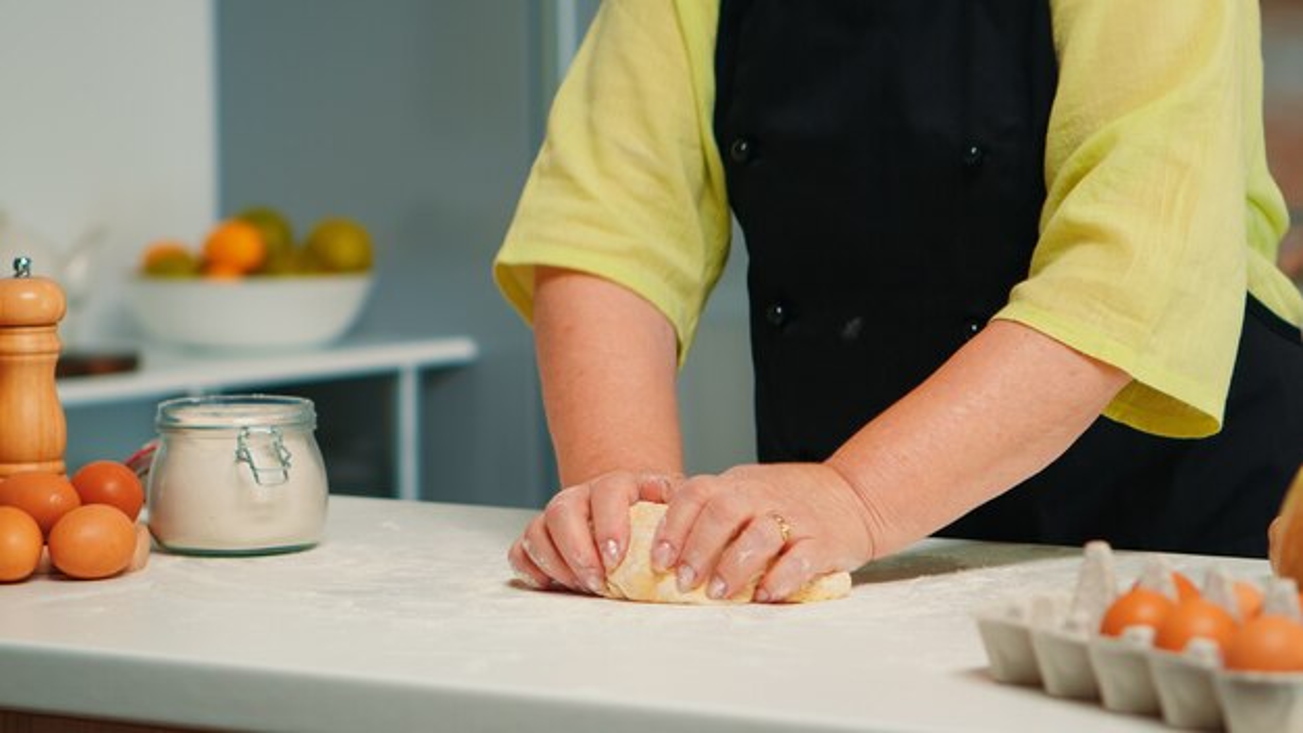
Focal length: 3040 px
Tell me if the glass jar at (x=236, y=475) would slide into a 6 centimetres opening without touching the sides. True or false?
False.
How far from the glass jar at (x=236, y=475) is the white bowl at (x=248, y=309)? Measure in cm. Leave out the unit.
190
What is the true length of the glass jar lid at (x=236, y=413), not its size in pixels? Measure in cm. Leave out the unit.
10
If you measured the white bowl at (x=248, y=309) with a tape, what would you get along its longest side? Measure in cm. Leave out the unit.
29
Can you estimate how wide the brown egg at (x=92, y=542) actually is? Measure in cm. Leave out the unit.
4
Tell me the distance from the viewpoint to the kneaded dough at (x=665, y=584). Measure in cm. Leave out the unit.
179
